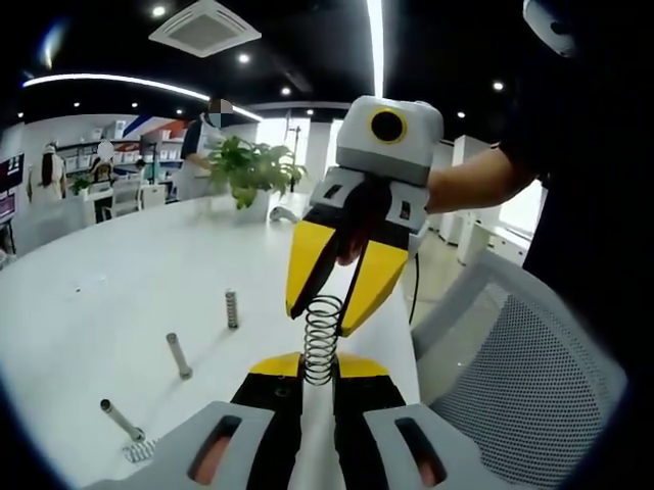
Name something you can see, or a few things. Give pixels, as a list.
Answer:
- spring [322,338]
- mesh chair [511,379]

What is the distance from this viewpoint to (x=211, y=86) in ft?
10.352

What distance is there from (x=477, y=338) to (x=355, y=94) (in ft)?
16.271

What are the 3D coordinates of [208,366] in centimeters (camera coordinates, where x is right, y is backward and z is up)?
(-12.7, -19.1, -12.6)

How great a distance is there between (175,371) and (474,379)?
0.343 meters

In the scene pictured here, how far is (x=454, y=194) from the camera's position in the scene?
25.0 centimetres

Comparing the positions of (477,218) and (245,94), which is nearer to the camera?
(477,218)

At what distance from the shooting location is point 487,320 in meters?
0.209

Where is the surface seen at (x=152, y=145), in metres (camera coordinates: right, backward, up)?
(-3.093, -2.626, 1.956)

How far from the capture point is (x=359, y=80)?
9.980ft

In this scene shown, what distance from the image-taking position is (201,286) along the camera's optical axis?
13.32 inches

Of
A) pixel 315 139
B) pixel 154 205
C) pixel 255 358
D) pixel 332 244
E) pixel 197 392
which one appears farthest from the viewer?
pixel 315 139

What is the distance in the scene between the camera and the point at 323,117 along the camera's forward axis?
470.3cm

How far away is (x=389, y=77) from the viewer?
8.604ft

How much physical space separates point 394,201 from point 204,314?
28.6cm

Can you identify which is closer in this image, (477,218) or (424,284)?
(424,284)

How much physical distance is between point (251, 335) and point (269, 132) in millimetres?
5719

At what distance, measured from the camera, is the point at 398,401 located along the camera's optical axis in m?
0.059
